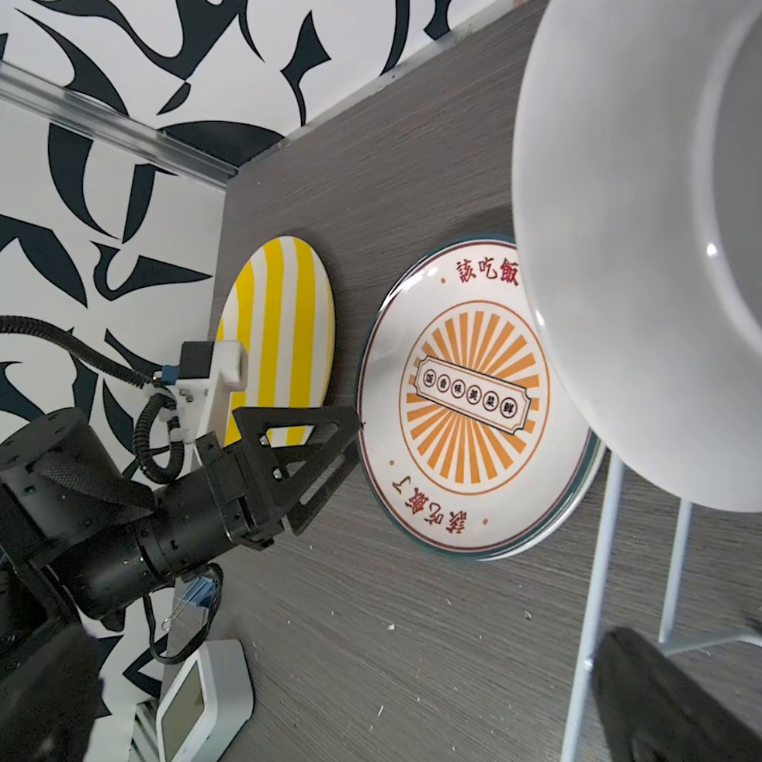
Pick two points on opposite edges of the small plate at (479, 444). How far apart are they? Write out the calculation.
Real span: about 20.5 cm
Edges: (405, 276), (522, 549)
Span in the image = sqrt((522 - 405)^2 + (549 - 276)^2) = 297 px
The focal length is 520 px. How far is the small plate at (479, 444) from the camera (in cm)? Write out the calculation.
Distance from the camera = focal length * real span / span in the image = 520 * 20.5 / 297 = 35.9 cm
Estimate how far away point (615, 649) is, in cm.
8.7
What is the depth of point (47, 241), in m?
0.681
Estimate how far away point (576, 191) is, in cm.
14.0
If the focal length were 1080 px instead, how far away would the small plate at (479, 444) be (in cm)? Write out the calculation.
Distance from the camera = focal length * real span / span in the image = 1080 * 20.5 / 297 = 74.5 cm
